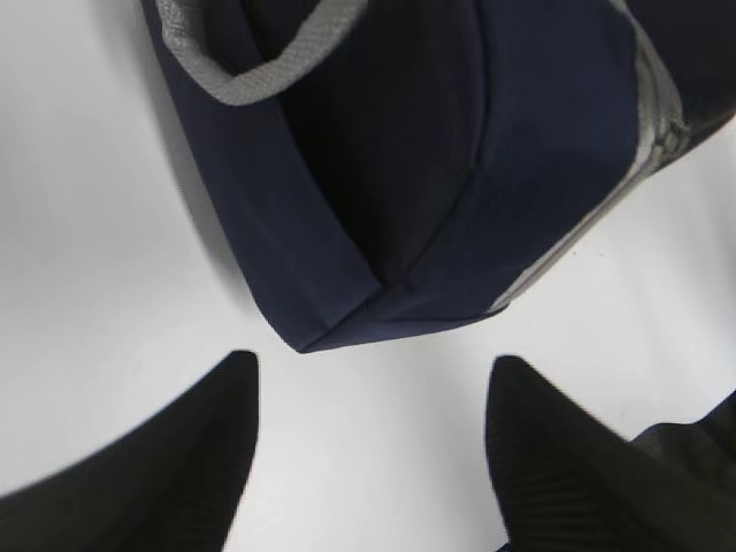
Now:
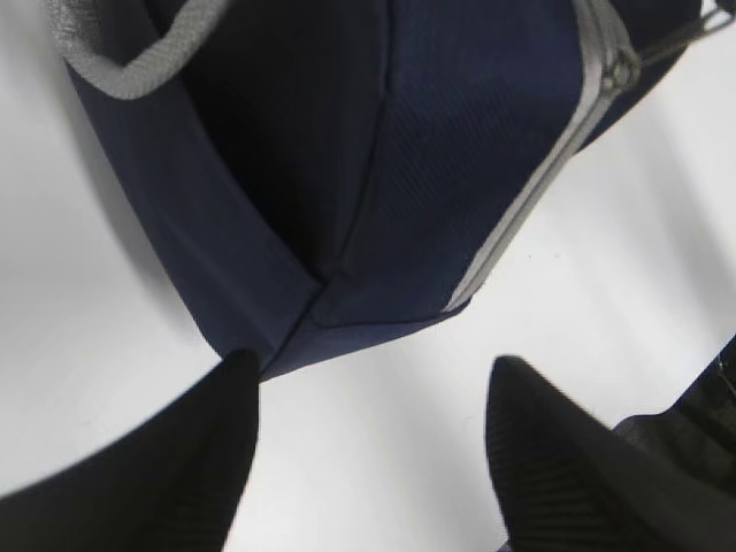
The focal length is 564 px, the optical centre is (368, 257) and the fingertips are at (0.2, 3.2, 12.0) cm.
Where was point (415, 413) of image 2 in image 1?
[446, 399]
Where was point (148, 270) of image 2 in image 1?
[217, 252]
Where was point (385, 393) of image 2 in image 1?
[420, 378]
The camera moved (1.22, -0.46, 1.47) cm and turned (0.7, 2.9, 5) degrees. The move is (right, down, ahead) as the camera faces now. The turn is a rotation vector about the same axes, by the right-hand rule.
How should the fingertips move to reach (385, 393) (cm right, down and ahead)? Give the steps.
Match in image 1: (420, 378)
Lens distortion: small
Corrected for the turn = (420, 378) rotated by (-0.7, -2.9, -5) degrees = (402, 381)
Parallax in x = 402 - 385 = 17 px
Pixels from centre = 402 - 368 = 34 px
Depth = (focal length · move right - pixels from centre · move ahead) / parallax = (564 · 1.22 - 34 · 1.47) / 17 = (688.08 - 49.98) / 17 = 638.1 / 17 = 37.5 cm
Right of the camera = (x - centre x) · depth / focal length = (385 - 368) · 37.5 / 564 = 1.1 cm
Down from the camera = (y - centre y) · depth / focal length = (393 - 257) · 37.5 / 564 = 9.0 cm
From the fingertips = (right, down, depth) - fingertips = (1.1, 9.0, 37.5) - (0.2, 3.2, 12.0) = (0.9, 5.8, 25.5) cm
Between the fingers? no
